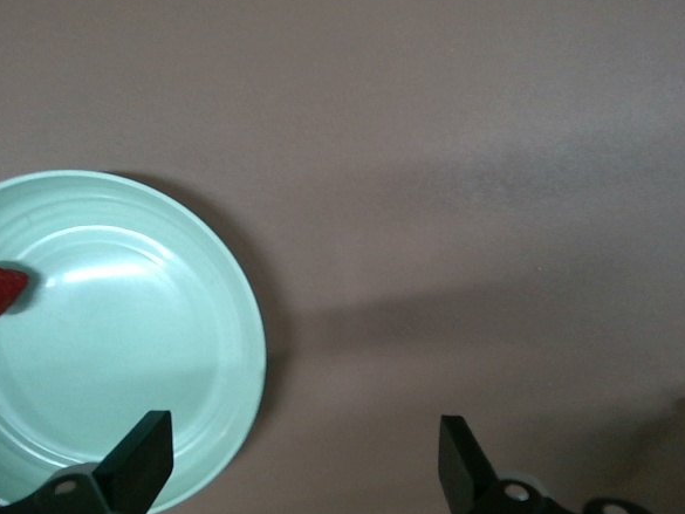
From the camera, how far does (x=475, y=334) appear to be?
10.96 inches

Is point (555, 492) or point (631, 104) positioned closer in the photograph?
point (631, 104)

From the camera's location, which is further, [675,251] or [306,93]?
[675,251]

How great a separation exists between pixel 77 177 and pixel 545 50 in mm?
267

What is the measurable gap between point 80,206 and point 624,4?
0.330m

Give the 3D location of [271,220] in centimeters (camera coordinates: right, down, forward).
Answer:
(-4.2, -2.1, 26.4)

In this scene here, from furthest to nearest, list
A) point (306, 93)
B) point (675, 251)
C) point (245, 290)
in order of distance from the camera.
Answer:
point (675, 251), point (306, 93), point (245, 290)

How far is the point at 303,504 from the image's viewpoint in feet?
0.923

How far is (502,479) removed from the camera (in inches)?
4.30

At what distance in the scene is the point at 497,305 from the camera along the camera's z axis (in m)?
0.277

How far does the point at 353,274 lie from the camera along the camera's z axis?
270 millimetres

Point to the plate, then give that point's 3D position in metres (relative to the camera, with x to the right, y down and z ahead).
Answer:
[132, 334], at (-0.124, 0.046, 0.263)

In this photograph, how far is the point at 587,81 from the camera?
26.8 cm

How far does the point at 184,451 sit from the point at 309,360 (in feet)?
0.302

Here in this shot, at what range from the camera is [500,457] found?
0.287 meters

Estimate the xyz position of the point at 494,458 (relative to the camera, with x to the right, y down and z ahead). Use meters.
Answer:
(0.097, 0.129, 0.287)

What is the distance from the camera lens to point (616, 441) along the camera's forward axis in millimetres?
291

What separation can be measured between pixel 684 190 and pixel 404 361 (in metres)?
0.199
